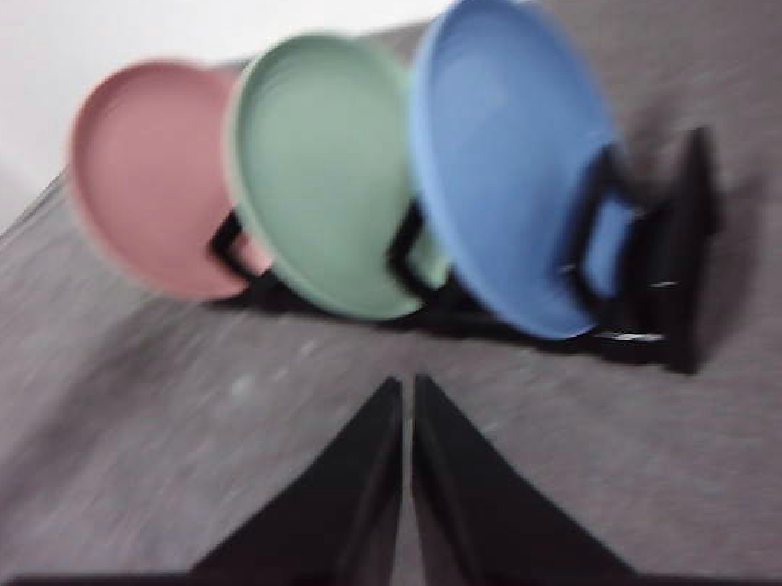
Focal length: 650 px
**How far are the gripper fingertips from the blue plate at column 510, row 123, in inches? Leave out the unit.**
11.5

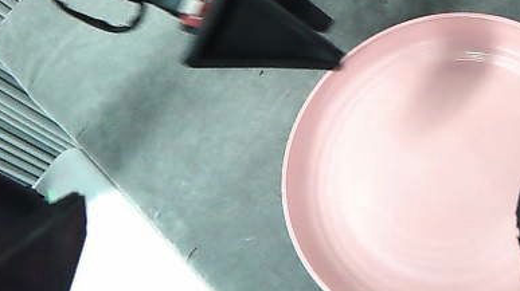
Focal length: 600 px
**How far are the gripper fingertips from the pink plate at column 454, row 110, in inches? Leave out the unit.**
11.6

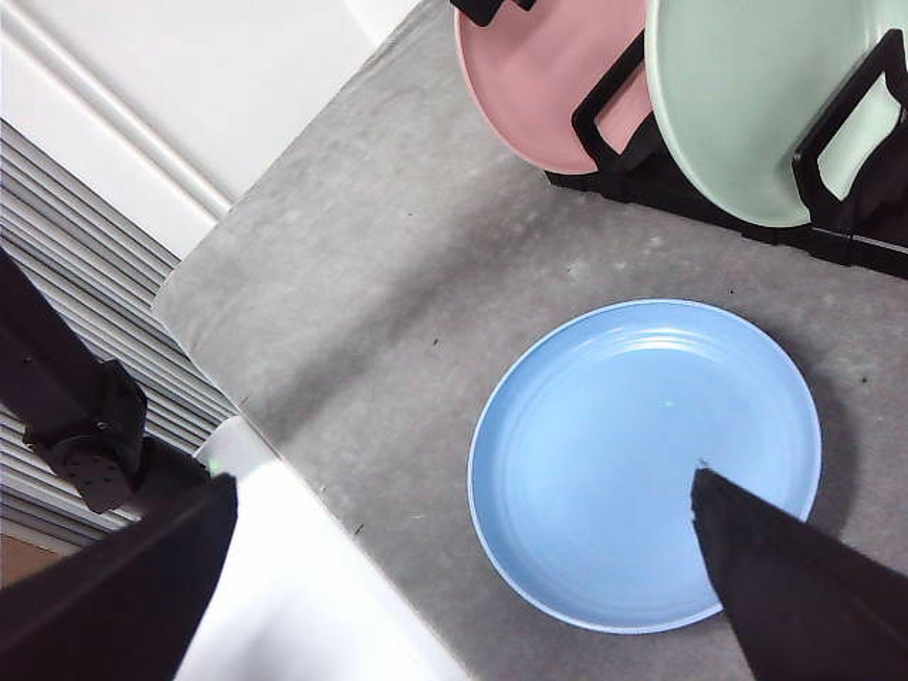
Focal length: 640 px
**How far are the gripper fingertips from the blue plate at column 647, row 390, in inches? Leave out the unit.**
11.5

